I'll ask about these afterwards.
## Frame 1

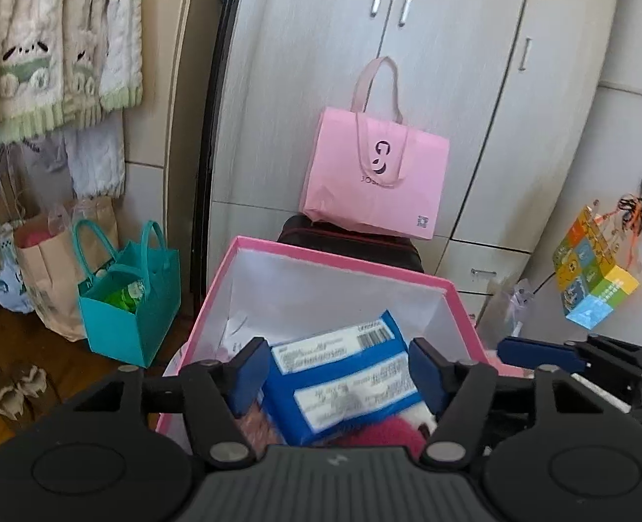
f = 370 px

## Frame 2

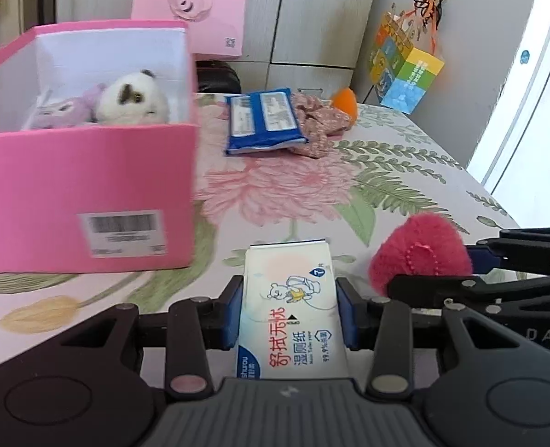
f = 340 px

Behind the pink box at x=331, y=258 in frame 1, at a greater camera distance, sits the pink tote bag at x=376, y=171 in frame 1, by 504 mm.
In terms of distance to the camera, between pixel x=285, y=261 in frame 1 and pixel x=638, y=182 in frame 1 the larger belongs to pixel x=638, y=182 in frame 1.
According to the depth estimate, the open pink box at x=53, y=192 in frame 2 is 159 mm from the camera.
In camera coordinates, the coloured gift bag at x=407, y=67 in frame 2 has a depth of 766 mm.
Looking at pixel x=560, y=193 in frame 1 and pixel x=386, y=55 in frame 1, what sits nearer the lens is pixel x=386, y=55 in frame 1.
